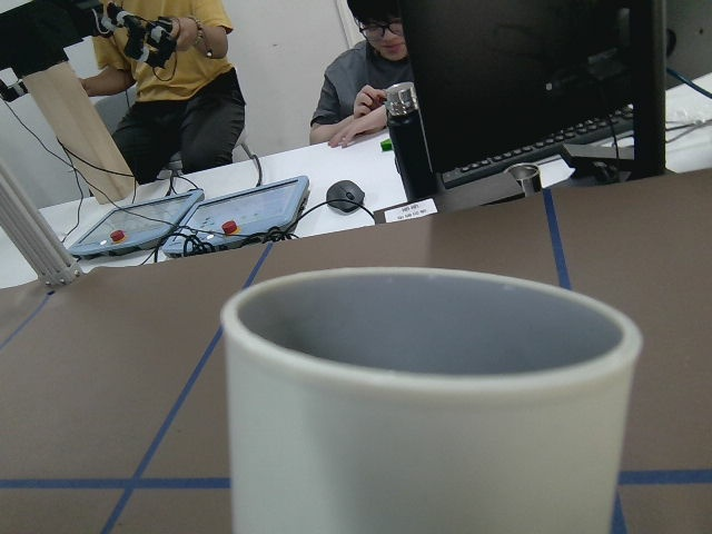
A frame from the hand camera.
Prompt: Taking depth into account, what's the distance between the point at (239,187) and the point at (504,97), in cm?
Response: Approx. 82.1 cm

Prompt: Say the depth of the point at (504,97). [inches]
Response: Approx. 27.1 in

